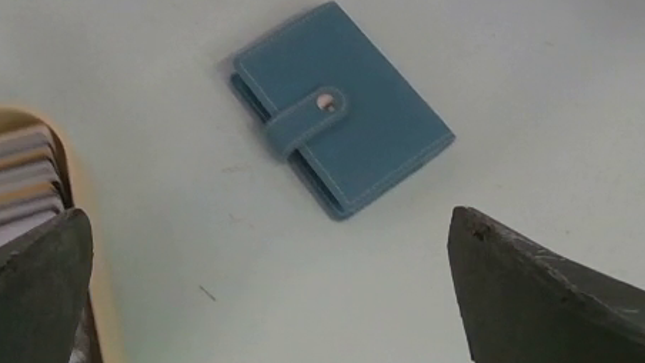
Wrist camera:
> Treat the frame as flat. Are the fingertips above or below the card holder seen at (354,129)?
Below.
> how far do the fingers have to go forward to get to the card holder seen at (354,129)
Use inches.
5.1in.
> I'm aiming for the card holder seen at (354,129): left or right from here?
Right.
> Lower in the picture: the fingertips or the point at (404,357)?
The point at (404,357).
